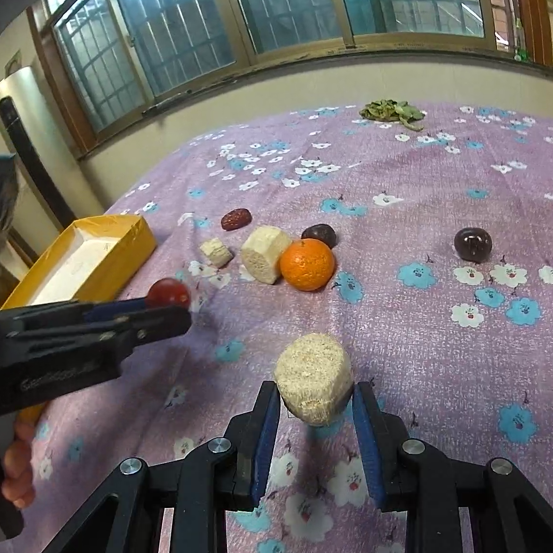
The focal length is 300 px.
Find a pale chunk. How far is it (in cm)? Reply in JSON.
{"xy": [314, 377], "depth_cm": 11.1}
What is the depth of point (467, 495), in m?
0.062
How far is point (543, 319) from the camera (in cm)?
14.4
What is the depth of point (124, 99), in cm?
125.5
